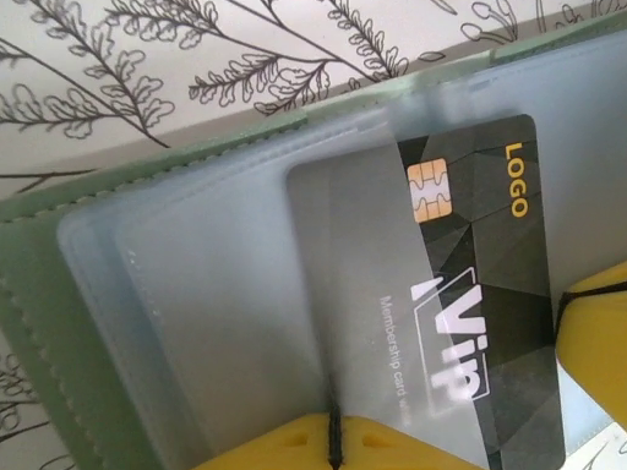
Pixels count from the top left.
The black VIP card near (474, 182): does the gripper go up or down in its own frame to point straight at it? up
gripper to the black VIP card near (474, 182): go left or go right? right
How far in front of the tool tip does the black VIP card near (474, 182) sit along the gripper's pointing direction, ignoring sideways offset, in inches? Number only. 0.9
